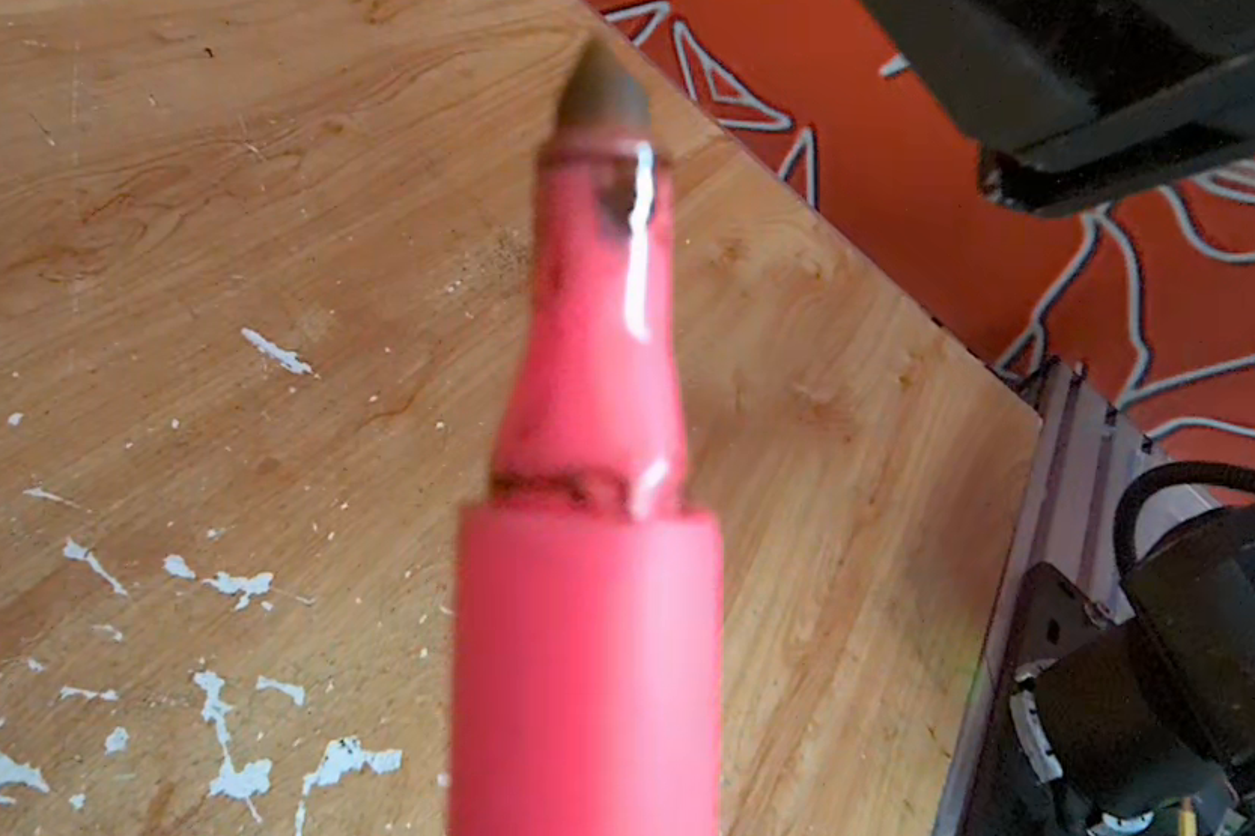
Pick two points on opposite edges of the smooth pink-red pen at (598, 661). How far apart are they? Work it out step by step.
Physical size ≈ 1.4 cm
Edges: (454, 659), (720, 663)
Size in the image = √((720 - 454)² + (663 - 659)²) = 266 px
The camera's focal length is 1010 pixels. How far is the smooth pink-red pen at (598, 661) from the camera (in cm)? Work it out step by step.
Depth = focal length · physical size / size in the image = 1010 · 1.4 / 266 = 5.3 cm
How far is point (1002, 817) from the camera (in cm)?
39.7
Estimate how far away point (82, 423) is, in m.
0.32
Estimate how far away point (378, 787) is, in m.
0.30
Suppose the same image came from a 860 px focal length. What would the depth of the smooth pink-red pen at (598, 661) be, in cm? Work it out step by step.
Depth = focal length · physical size / size in the image = 860 · 1.4 / 266 = 4.5 cm
